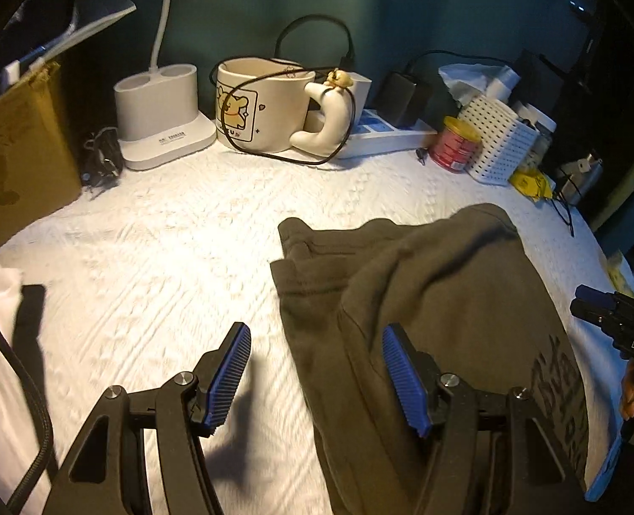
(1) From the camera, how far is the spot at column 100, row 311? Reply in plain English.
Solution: From the viewpoint of this photo, the spot at column 100, row 311 is 11.5 centimeters away.
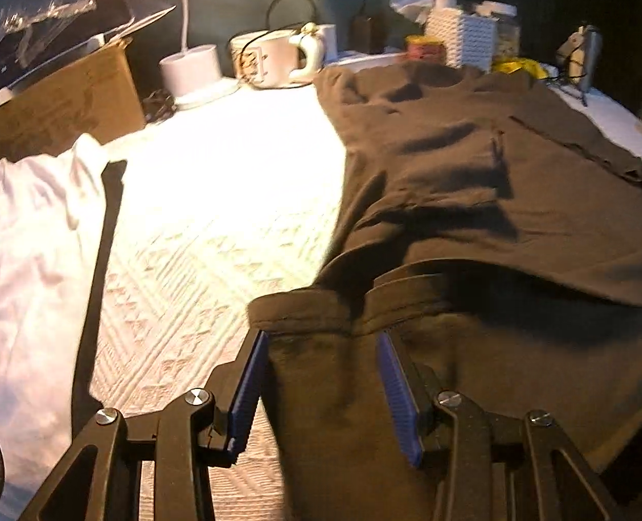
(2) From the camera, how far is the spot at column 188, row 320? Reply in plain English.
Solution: From the viewpoint of this photo, the spot at column 188, row 320 is 15.8 centimeters away.
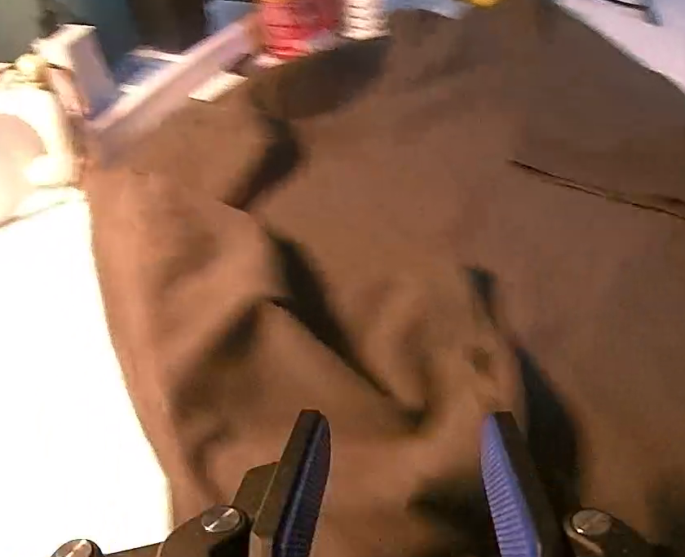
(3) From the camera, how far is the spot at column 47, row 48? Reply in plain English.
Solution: From the viewpoint of this photo, the spot at column 47, row 48 is 25.6 centimeters away.
